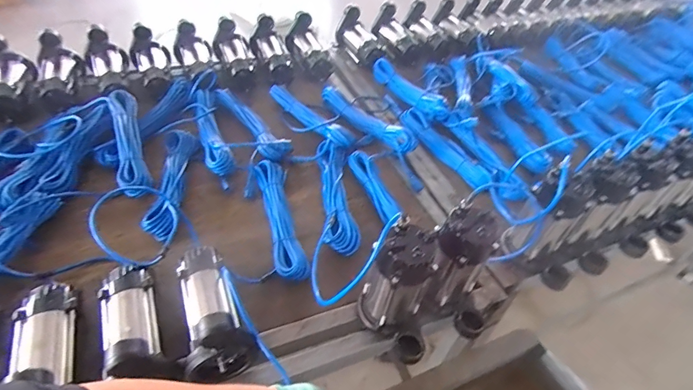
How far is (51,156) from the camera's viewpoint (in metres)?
0.95

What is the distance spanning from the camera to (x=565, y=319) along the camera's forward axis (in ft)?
5.68

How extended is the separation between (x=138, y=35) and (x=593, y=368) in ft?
6.75

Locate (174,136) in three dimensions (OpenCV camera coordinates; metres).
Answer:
(-0.450, -0.152, 1.054)

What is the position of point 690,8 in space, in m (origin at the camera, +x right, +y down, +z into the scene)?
(1.605, -0.870, 1.948)

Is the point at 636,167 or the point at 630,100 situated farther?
the point at 630,100

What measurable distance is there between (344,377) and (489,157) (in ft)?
3.03

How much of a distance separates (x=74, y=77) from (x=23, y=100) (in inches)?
7.35

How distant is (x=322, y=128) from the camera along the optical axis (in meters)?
1.13

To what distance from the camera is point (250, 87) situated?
1236 mm

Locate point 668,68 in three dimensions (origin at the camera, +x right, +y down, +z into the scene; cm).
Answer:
(125.5, -49.5, 162.2)

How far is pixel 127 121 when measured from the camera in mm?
1040

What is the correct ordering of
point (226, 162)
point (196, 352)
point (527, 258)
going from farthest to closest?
point (226, 162) → point (527, 258) → point (196, 352)

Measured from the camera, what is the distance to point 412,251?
25.18 inches

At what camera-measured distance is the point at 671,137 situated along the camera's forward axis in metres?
0.93

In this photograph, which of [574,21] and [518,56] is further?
[574,21]

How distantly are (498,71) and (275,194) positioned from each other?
0.93 meters

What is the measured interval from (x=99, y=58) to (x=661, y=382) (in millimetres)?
2263

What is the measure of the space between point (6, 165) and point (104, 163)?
212 mm

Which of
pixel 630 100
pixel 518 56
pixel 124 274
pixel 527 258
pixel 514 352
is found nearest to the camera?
pixel 124 274

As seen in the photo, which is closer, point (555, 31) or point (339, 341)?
point (339, 341)

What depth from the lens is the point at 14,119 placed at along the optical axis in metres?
1.11

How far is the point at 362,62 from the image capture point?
4.817 feet
